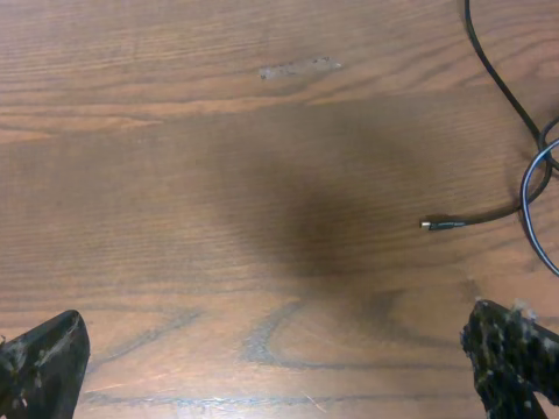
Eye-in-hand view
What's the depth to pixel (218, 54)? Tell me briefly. Looking through the camera, pixel (218, 54) is about 38.7 centimetres away.
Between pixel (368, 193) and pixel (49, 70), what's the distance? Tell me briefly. The vector from pixel (368, 193) to pixel (49, 70) has a length of 35.0 centimetres.
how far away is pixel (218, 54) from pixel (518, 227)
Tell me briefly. The estimated distance from pixel (218, 54) to pixel (518, 227) is 32.1 centimetres.
